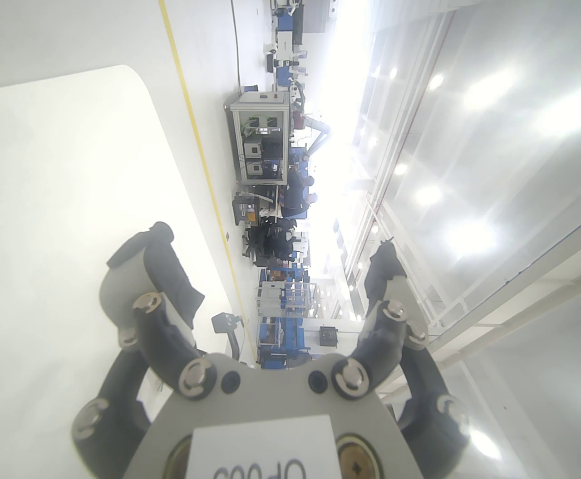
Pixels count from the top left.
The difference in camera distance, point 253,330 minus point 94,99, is 5.2 meters.
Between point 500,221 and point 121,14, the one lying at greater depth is point 500,221.
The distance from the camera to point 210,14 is 2.2 meters.
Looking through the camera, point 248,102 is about 2.9 meters away.
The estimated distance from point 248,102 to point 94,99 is 3.1 meters.
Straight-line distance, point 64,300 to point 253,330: 5.8 meters.
